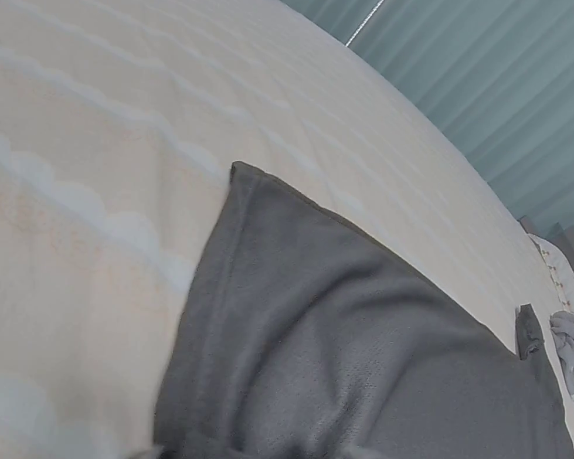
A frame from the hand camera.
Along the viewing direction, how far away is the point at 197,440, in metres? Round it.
Around 0.08 metres

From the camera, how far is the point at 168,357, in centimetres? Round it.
Around 10 centimetres

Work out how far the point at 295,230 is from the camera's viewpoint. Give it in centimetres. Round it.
Around 17 centimetres

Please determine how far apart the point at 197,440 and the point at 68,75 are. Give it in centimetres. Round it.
Around 22 centimetres

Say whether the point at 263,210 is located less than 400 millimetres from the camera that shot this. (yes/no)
Yes

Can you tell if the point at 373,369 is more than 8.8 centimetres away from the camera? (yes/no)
Yes

